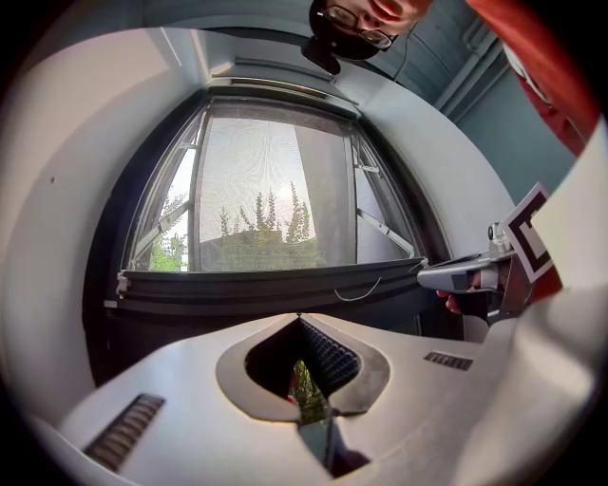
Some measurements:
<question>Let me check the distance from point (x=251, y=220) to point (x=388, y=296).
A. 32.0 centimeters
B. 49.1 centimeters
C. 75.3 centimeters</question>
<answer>B</answer>
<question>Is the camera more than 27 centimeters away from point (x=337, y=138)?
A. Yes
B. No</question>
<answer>A</answer>
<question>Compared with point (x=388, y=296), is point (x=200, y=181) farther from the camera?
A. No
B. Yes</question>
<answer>B</answer>
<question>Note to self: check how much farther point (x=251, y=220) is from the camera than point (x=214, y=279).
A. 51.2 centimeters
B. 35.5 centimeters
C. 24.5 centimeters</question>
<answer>B</answer>
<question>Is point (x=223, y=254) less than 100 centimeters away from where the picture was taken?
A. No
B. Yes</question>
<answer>B</answer>
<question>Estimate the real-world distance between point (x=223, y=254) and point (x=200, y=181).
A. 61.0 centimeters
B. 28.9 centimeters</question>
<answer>B</answer>
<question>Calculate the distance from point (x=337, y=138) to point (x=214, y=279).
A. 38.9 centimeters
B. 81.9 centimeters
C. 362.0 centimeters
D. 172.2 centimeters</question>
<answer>B</answer>
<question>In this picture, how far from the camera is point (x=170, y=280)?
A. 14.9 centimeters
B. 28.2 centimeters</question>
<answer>A</answer>
